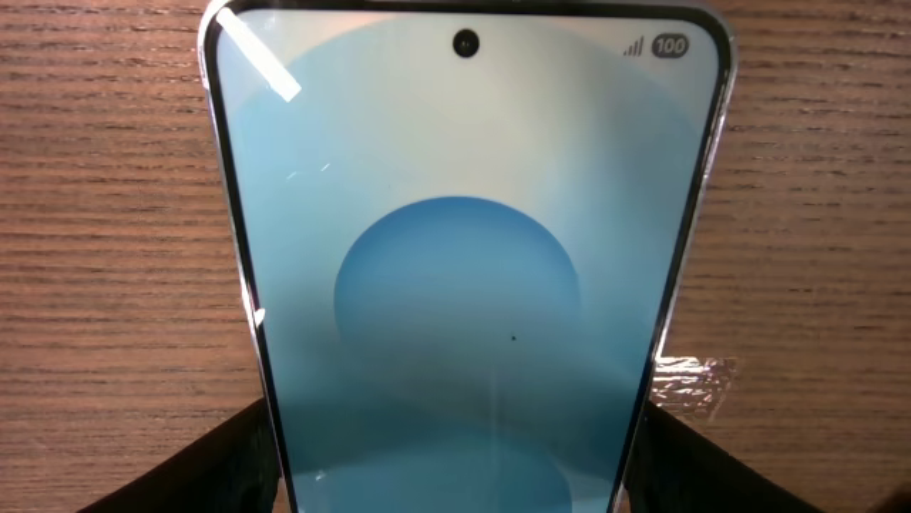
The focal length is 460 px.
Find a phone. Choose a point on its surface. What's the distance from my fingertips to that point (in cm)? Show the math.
Where the fingertips would meet: at (452, 421), depth: about 9.5 cm
Phone: at (466, 143), depth: about 6.8 cm
Ahead = object depth - fingertip depth = 6.8 - 9.5 = -2.7 cm
Right of the fingertips: about 0.2 cm
Down from the fingertips: about -5.1 cm
Distance = sqrt(ahead^2 + right^2 + down^2) = sqrt((-2.7)^2 + 0.2^2 + (-5.1)^2) = 5.8 cm
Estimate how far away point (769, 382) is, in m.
0.099
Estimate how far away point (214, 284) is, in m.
0.084
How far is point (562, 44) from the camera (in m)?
0.063
